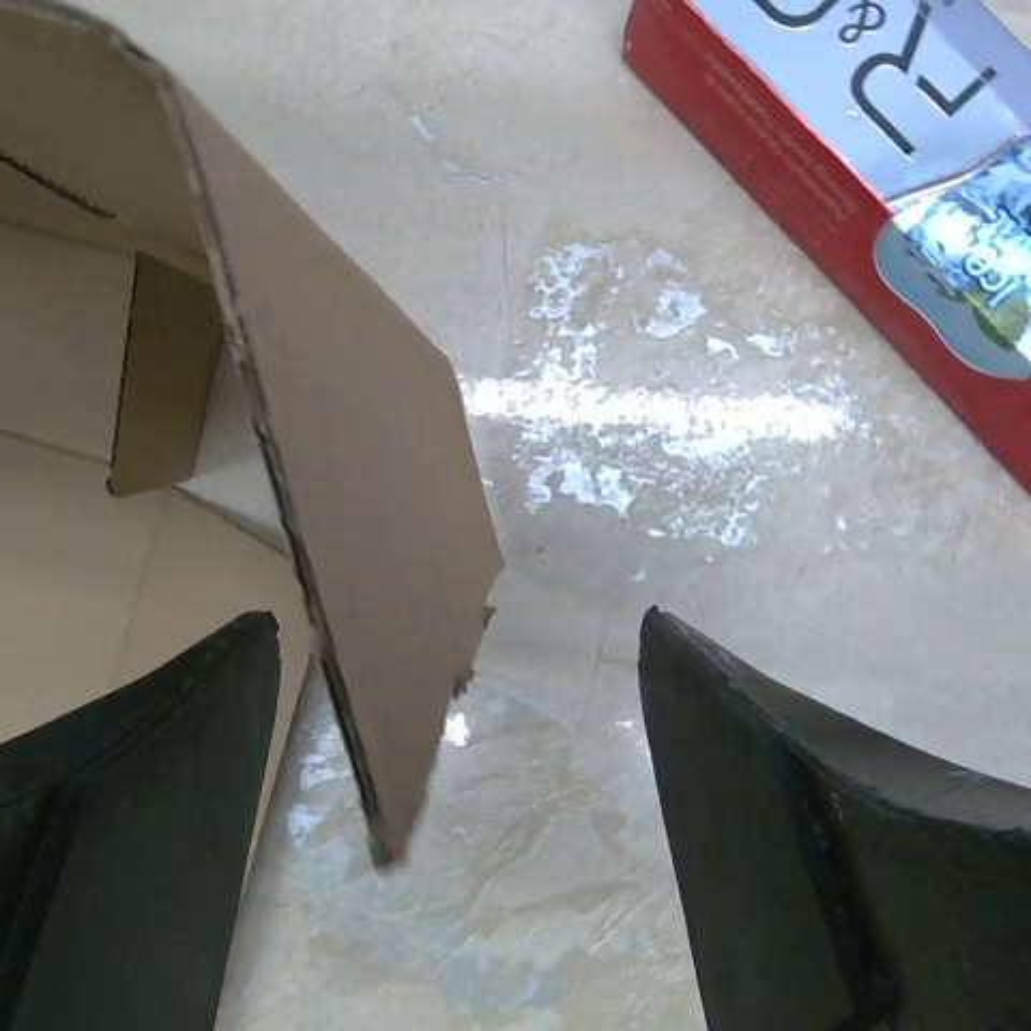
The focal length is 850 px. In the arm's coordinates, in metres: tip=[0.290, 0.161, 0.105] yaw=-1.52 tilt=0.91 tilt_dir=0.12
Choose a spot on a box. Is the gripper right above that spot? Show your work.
Box: at (907, 140)
Going straight down, the gripper lands at: (487, 601)
Offset right in the picture: about 0.098 m
Offset up in the picture: about 0.106 m
Picture right, in the arm's axes = (cos(yaw), sin(yaw)) = (cos(-1.52), sin(-1.52)) = (0.051, -0.999)
Picture up, in the arm's axes = (-sin(yaw), cos(yaw)) = (0.999, 0.051)
Move = offset right * picture right + offset up * picture up = 0.098 * (0.051, -0.999) + 0.106 * (0.999, 0.051) = (0.111, -0.092) m
New position = tip + move = (0.290, 0.161) + (0.111, -0.092) = (0.401, 0.069) m
Distance to move = sqrt(0.111^2 + (-0.092)^2) = 0.144 m
Lined up (within 0.02 m)? 0.144 >= 0.02, so no
